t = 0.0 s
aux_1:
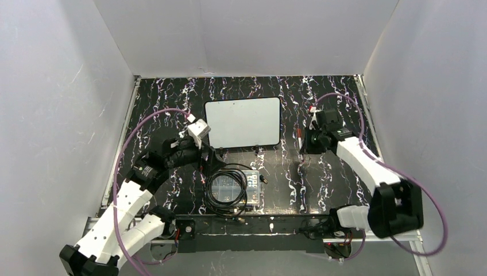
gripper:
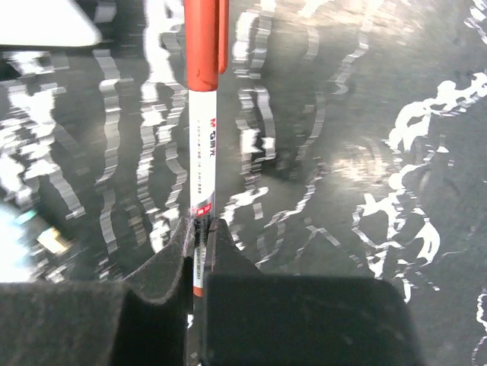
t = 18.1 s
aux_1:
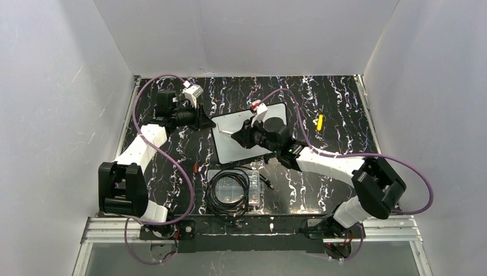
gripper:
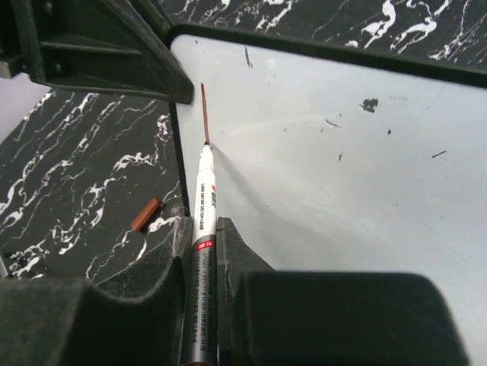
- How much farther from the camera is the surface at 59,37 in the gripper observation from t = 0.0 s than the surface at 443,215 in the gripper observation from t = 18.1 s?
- 27 mm.
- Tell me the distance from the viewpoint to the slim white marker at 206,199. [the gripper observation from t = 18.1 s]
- 146 mm.
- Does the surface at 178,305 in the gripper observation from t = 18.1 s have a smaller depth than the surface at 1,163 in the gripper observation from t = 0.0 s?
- Yes.
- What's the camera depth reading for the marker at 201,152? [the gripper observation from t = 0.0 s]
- 125 mm.
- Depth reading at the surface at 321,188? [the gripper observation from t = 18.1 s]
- 172 mm.
